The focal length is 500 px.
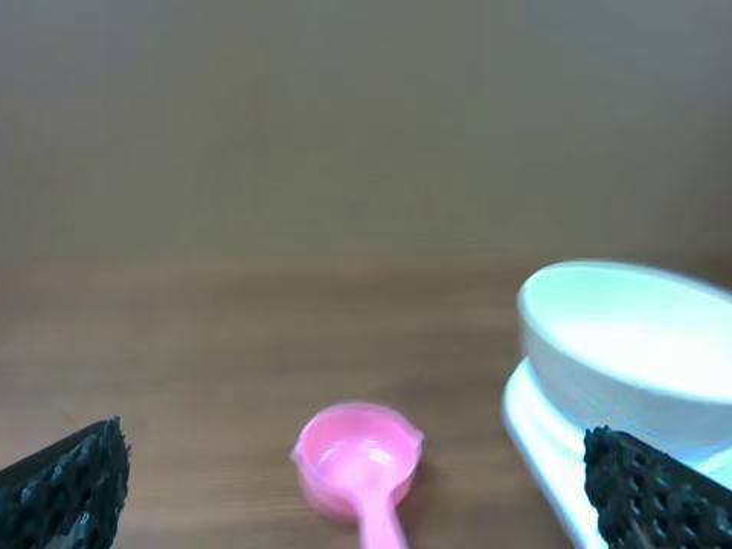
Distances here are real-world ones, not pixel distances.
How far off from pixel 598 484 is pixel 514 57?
568 mm

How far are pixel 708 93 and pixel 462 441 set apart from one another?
58.1 cm

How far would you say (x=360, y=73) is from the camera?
0.55 metres

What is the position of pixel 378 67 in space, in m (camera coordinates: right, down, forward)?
(0.015, -0.229, 0.548)

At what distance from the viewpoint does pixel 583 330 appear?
39.9cm

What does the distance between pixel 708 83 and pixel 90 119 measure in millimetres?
738

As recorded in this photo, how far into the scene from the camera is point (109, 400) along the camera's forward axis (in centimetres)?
37.1

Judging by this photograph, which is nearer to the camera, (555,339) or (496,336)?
(555,339)

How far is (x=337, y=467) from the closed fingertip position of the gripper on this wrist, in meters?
0.24

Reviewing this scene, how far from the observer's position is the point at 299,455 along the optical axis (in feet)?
0.98

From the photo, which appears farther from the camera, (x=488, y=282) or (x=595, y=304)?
(x=488, y=282)

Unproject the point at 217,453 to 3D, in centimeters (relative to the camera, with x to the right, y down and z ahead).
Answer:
(-10.0, 12.0, 33.1)

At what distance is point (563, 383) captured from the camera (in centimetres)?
29.9

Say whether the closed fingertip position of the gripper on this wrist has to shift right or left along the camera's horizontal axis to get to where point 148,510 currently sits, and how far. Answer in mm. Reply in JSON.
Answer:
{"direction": "left", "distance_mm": 128}

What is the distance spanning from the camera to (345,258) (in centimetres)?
63.0

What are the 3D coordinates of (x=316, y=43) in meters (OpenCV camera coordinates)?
(-0.053, -0.246, 0.527)

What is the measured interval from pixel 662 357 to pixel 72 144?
0.60 metres

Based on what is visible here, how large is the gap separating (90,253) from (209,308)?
195 millimetres

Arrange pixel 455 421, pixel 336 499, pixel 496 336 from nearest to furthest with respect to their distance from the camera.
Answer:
pixel 336 499
pixel 455 421
pixel 496 336

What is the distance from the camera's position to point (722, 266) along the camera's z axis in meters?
0.68

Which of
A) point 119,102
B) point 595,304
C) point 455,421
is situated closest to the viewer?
point 455,421

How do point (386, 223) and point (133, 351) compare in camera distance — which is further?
point (386, 223)

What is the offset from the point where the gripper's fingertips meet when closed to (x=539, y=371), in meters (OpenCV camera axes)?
(0.113, 0.029, 0.226)

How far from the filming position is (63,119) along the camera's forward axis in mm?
517

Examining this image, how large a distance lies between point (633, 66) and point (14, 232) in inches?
29.67

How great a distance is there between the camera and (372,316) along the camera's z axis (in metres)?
0.50

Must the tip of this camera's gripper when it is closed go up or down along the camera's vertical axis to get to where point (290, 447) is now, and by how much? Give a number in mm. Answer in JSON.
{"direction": "down", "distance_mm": 85}
